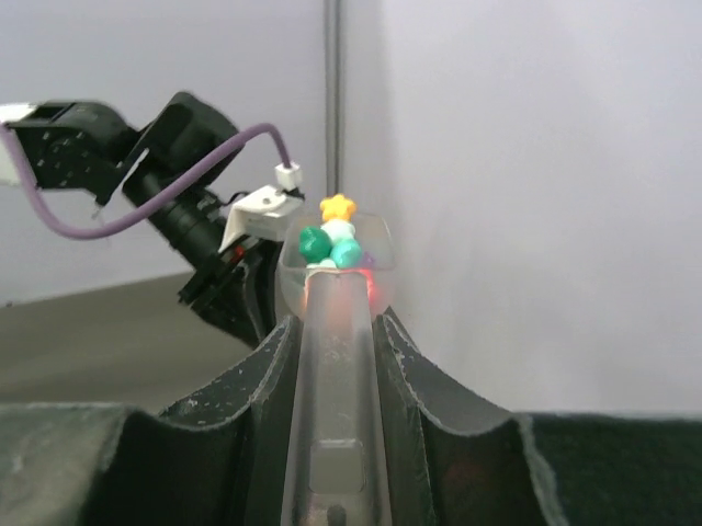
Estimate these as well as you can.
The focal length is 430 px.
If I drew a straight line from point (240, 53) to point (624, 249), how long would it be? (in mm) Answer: 671mm.
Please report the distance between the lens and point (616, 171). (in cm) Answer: 30.7cm.
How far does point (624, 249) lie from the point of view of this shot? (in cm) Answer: 31.5cm.
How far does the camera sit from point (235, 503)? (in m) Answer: 0.061m.
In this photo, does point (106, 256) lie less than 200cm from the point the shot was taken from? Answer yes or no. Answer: Yes.
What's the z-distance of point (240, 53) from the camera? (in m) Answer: 0.731m.
